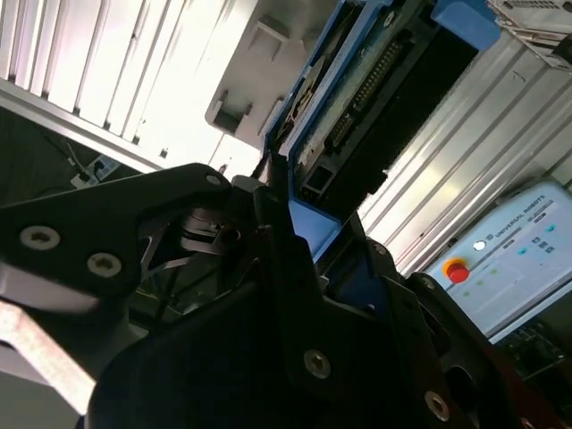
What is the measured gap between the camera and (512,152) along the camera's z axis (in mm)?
480

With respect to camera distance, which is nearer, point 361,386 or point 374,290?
point 361,386

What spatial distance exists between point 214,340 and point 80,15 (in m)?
0.469

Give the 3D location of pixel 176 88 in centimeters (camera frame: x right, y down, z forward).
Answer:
(-13.5, -15.5, 44.2)

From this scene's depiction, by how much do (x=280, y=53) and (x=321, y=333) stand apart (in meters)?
0.397

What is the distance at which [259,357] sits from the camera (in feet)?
0.222

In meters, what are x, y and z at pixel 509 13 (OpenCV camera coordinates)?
(0.225, -0.198, 0.349)

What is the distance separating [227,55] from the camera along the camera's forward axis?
1.379ft

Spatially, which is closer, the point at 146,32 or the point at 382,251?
the point at 382,251

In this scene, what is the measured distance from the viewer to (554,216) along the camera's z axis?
498 millimetres

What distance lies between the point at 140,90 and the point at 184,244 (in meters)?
0.406

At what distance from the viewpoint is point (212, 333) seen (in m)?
0.068

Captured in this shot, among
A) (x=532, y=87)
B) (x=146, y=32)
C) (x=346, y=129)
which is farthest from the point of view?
(x=532, y=87)

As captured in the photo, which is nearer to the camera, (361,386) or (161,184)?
(361,386)

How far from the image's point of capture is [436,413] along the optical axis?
0.066 metres

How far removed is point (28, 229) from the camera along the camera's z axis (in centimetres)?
6.4

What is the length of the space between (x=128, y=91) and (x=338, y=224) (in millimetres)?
419

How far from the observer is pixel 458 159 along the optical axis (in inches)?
19.13

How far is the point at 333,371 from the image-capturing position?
0.064m

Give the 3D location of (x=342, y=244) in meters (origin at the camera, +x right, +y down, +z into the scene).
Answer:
(0.022, 0.012, 0.135)

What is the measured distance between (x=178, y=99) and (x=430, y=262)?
1.484 feet

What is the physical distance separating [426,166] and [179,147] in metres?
0.342

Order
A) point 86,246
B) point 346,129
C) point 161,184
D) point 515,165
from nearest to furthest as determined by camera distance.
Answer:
1. point 86,246
2. point 161,184
3. point 346,129
4. point 515,165
